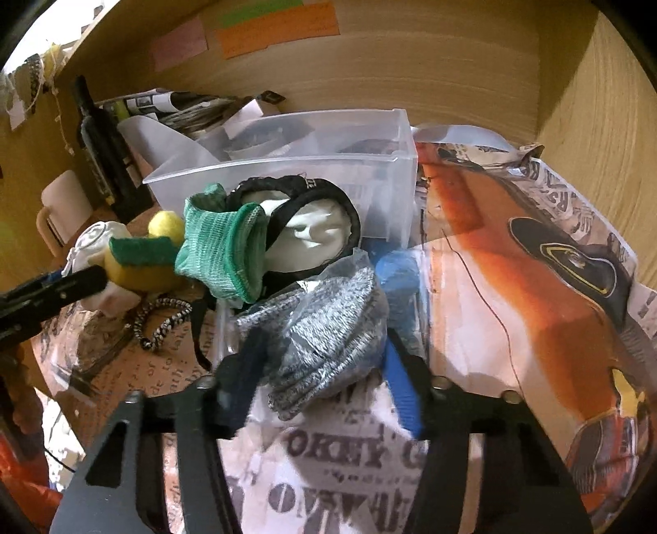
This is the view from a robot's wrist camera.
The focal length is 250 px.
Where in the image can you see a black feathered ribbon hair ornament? I don't see a black feathered ribbon hair ornament.
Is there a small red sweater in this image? no
Can you tell how far the yellow-green sponge at (139, 267) is from the camera? In meters, please. 0.143 m
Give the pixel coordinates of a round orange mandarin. I can't tell, because I don't see any round orange mandarin.
